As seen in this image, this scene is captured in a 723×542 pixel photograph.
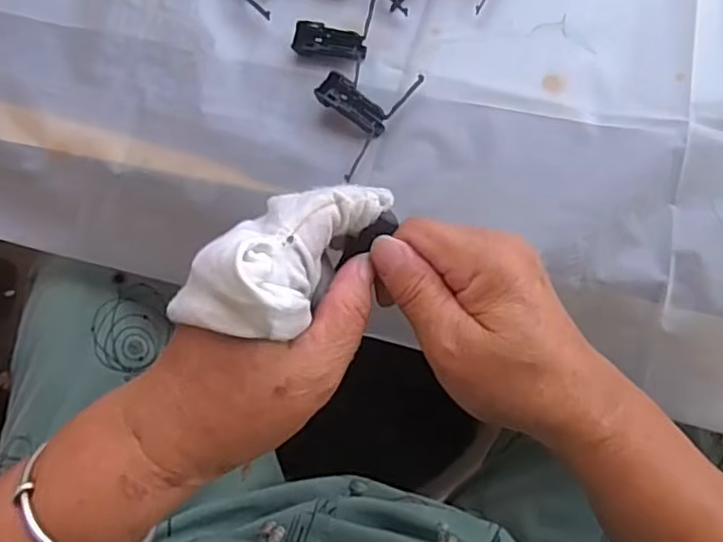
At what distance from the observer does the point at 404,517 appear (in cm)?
38.3

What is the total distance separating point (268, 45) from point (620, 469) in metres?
0.327

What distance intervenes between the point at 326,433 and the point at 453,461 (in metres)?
0.130

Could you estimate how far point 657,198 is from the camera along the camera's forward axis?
1.166 ft

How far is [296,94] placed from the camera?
1.311ft

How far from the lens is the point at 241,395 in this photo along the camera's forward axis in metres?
0.236

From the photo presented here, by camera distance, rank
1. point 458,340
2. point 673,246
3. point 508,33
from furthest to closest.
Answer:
point 508,33 > point 673,246 > point 458,340

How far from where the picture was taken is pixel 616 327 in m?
0.353

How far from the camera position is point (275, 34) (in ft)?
1.355

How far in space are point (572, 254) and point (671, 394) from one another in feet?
0.319

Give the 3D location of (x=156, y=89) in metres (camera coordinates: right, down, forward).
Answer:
(-0.135, -0.121, 0.406)

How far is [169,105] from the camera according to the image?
0.400 m

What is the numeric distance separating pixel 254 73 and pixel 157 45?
0.073 metres

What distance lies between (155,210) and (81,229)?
0.055 metres

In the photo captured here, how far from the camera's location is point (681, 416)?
0.358m

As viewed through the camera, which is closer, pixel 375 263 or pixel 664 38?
pixel 375 263

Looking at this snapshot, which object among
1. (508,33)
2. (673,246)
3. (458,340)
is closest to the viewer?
(458,340)

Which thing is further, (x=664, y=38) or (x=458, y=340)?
(x=664, y=38)

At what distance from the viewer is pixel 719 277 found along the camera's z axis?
34.2 centimetres

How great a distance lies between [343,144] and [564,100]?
14.6 centimetres

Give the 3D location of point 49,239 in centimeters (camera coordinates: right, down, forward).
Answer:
(-20.1, -2.4, 41.8)

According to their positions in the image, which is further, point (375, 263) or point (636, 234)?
point (636, 234)

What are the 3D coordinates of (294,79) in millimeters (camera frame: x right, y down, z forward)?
(-44, -130, 404)
